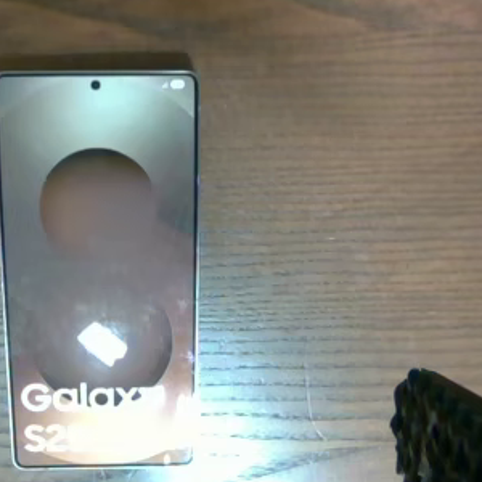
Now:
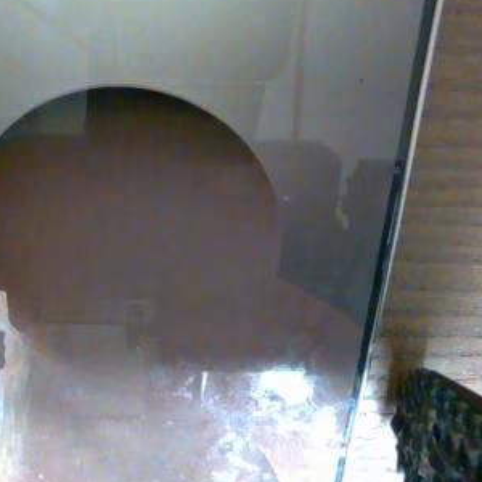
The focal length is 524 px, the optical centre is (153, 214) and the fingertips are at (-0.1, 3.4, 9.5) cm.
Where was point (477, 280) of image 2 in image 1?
[229, 223]
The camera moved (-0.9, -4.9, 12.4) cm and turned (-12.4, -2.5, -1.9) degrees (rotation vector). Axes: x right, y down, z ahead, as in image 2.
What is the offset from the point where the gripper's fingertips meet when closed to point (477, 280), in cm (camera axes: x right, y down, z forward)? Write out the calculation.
Match in image 1: (229, 223)
Lens distortion: small
With the camera's turn undone = (229, 223) rotated by (12.4, 2.5, 1.9) degrees = (256, 111)
Disparity in x = 256 - 477 = -221 px
Pixels from centre = 256 - 153 = 103 px
Depth = (focal length * move right - pixels from centre * move ahead) / disparity = (524 * (-0.9) - 103 * 12.4) / (-221) = (-471.6 - 1277.2) / (-221) = -1748.8 / (-221) = 7.9 cm
Right of the camera = (x - centre x) * depth / focal length = (477 - 153) * 7.9 / 524 = 4.9 cm
Down from the camera = (y - centre y) * depth / focal length = (280 - 214) * 7.9 / 524 = 1.0 cm
Offset = (right, down, depth) - fingertips = (4.9, 1.0, 7.9) - (-0.1, 3.4, 9.5) = (5.0, -2.4, -1.6) cm
Between the fingers? no
